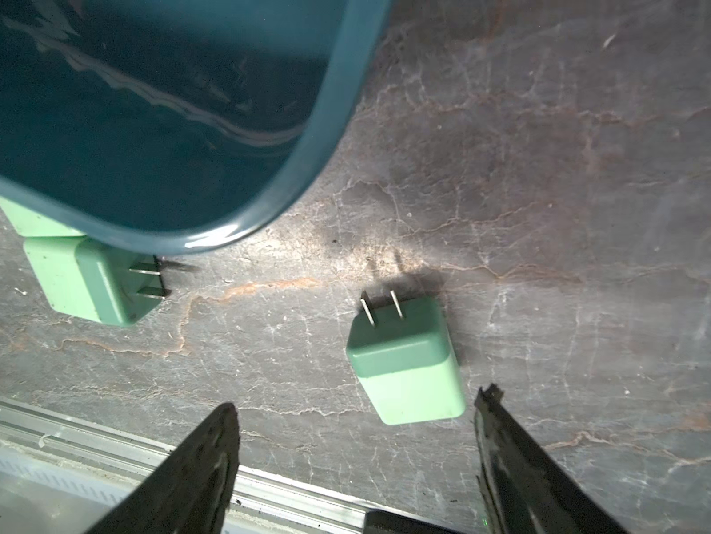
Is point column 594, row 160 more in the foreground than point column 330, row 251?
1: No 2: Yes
2
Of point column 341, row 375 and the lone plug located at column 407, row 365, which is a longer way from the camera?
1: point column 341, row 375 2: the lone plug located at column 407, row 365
1
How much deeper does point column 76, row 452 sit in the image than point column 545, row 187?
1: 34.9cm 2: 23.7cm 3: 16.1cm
3
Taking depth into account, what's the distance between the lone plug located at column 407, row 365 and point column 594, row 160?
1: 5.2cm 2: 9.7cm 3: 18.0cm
2
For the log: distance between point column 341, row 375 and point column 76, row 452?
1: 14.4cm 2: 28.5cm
2
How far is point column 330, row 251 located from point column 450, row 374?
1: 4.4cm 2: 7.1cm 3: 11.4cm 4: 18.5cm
2
